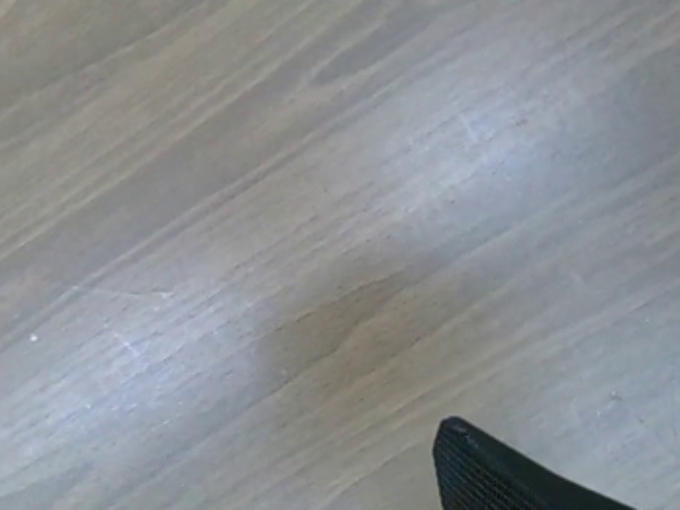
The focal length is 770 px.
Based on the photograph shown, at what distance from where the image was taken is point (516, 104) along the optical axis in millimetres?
272

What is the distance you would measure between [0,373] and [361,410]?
5.50 inches

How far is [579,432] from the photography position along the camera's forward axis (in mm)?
269

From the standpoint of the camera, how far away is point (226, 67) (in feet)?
0.913

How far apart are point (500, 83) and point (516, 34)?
0.054 feet

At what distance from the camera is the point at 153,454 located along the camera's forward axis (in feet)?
0.913

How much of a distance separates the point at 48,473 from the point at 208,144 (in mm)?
140

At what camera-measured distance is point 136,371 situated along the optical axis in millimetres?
279

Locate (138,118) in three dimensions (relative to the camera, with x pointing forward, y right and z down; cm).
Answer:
(28.0, -7.4, -5.0)

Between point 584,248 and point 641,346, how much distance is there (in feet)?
0.124

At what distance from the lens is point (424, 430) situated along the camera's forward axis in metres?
0.272

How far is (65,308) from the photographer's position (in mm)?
281

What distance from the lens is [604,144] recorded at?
10.61 inches

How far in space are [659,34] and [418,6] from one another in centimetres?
7.7

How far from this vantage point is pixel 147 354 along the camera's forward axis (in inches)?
10.98

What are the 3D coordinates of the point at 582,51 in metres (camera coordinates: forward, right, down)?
(0.270, 0.078, -0.065)

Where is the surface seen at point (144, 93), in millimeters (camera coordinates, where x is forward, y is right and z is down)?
(280, -71, -59)

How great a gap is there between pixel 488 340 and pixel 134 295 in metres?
0.128
